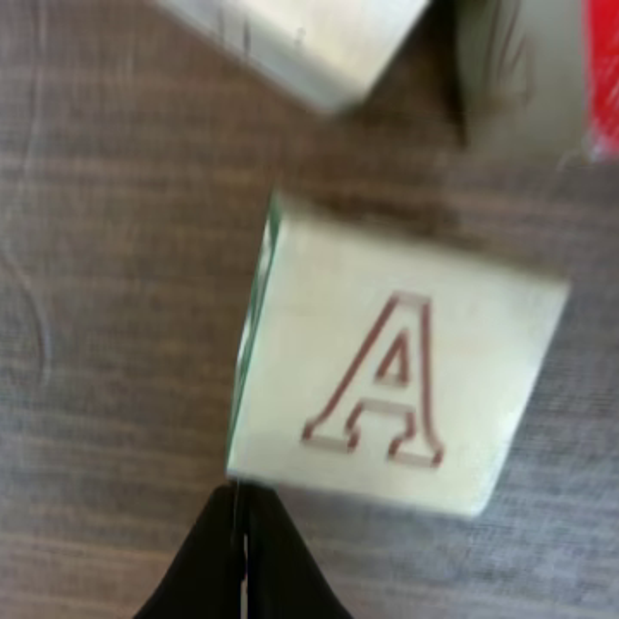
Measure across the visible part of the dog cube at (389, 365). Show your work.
Real span ≈ 2.9 cm
Endpoints: (356, 494), (422, 238)
Apparent span = √((422 − 356)² + (494 − 238)²) = 264 px
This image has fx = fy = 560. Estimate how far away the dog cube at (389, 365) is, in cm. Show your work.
Depth = focal length × real span / apparent span = 560 × 2.9 / 264 = 6.2 cm
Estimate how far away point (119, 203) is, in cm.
8.3
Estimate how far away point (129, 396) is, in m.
0.092
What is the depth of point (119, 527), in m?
0.099
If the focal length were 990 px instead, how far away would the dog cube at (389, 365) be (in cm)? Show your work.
Depth = focal length × real span / apparent span = 990 × 2.9 / 264 = 10.9 cm
